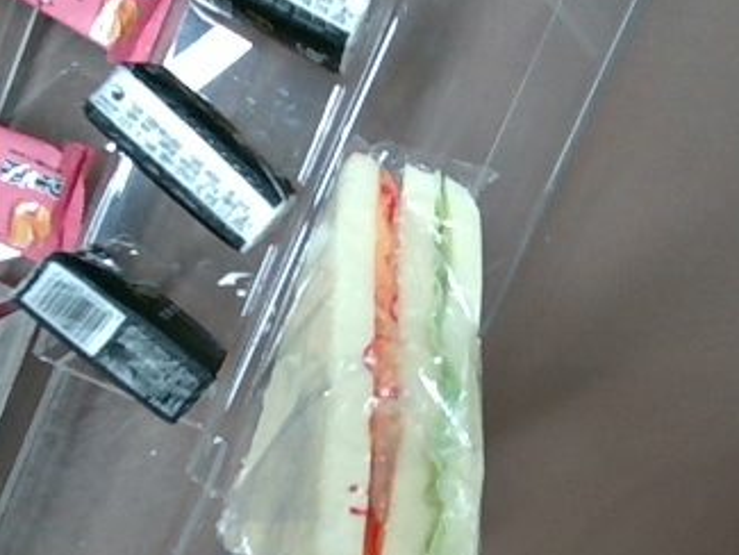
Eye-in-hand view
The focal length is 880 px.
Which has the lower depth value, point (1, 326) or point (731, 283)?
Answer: Point (1, 326)
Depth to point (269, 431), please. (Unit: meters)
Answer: ~0.278 metres
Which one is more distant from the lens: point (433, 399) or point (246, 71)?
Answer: Point (246, 71)
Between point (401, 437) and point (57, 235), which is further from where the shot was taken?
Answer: Point (57, 235)
